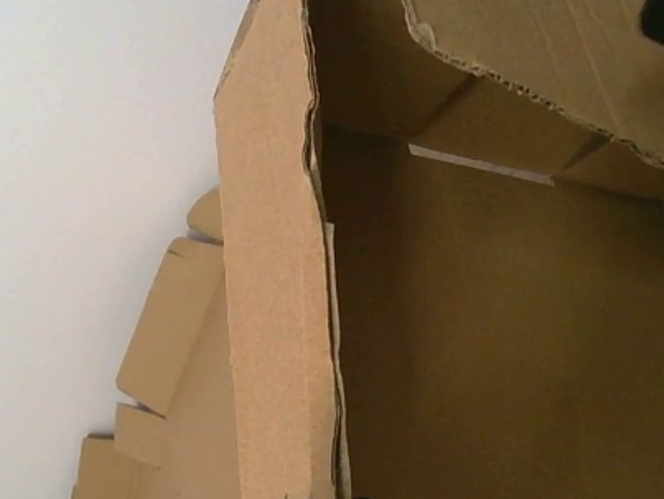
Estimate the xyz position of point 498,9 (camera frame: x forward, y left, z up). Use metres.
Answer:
(0.119, -0.030, 0.043)

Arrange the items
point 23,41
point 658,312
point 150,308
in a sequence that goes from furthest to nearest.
point 150,308 > point 23,41 > point 658,312

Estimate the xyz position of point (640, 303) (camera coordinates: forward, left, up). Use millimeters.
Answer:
(210, -100, -18)

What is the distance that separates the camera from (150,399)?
0.609 m

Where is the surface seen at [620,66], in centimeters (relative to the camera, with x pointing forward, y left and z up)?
(13.5, -5.9, 3.7)

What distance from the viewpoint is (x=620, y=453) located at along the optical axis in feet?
0.590

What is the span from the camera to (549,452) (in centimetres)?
16.9

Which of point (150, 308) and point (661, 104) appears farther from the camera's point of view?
point (150, 308)

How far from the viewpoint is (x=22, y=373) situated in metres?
0.605

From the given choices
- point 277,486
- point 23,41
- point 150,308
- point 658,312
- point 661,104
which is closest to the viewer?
point 277,486

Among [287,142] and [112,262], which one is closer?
[287,142]

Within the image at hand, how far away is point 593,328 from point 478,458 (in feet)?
0.209

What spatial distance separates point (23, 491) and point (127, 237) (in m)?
0.302

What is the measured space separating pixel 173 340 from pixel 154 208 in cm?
12.5

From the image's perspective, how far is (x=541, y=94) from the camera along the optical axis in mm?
113

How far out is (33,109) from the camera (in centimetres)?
52.9

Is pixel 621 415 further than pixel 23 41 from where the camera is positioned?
No

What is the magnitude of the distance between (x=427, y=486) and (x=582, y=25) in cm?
10.6

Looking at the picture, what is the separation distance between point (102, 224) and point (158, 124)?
0.342 ft

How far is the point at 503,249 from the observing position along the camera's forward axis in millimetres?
191

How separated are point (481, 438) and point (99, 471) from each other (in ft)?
2.000

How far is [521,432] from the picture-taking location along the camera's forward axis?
0.167 metres

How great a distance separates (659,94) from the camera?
0.139 meters
